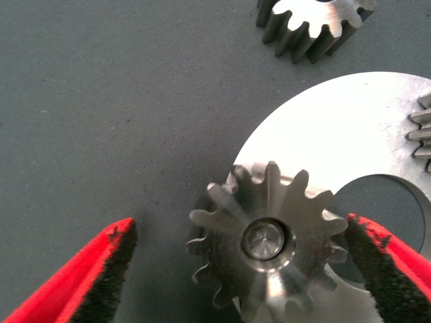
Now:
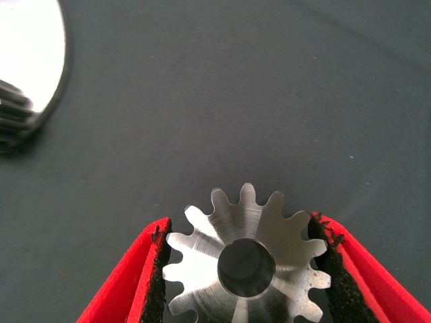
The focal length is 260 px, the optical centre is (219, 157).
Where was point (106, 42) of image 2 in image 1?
out of view
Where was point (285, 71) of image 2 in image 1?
out of view
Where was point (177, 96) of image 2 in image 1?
out of view
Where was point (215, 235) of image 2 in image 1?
moved
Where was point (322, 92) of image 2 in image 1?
out of view
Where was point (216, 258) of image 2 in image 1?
moved
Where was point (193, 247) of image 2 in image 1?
moved
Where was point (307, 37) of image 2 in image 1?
out of view
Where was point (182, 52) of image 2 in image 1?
out of view
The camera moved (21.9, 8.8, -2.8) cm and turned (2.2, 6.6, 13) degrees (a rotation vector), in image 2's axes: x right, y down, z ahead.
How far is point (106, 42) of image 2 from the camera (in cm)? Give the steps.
In image 1: out of view, so can't triangulate
Estimated depth: about 15.7 cm
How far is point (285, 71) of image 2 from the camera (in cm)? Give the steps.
In image 1: out of view, so can't triangulate
Estimated depth: about 16.5 cm
